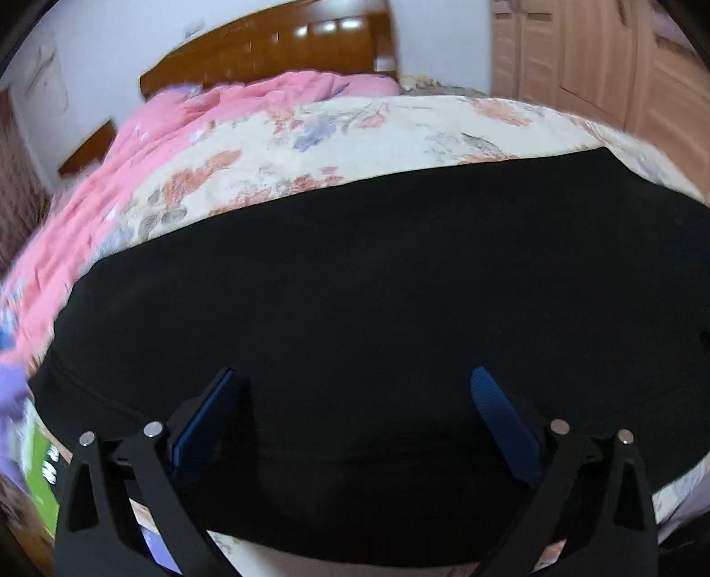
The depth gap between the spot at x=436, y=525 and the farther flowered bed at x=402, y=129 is 21.8cm.
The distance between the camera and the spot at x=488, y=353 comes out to 10.5cm.
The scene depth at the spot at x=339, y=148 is 27.6cm.
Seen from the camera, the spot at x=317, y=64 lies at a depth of 117.9cm.
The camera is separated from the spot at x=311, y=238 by 15.1cm.
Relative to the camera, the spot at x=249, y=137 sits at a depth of 37.6cm.
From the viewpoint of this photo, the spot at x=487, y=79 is 126.2cm away.
